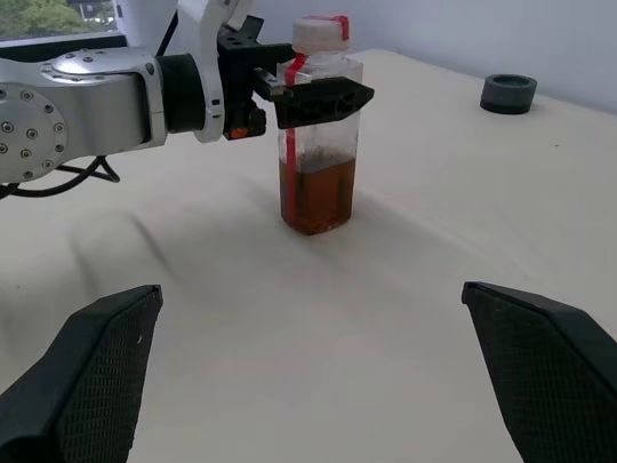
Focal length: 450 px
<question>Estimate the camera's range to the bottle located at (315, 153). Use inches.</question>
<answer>13.6 in</answer>
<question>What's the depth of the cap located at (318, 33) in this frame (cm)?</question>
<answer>29.3 cm</answer>
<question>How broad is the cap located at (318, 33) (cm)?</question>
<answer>2.2 cm</answer>
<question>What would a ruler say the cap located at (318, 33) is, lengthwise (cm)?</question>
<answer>3.7 cm</answer>
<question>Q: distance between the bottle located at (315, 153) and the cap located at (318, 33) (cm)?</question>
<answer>8.5 cm</answer>
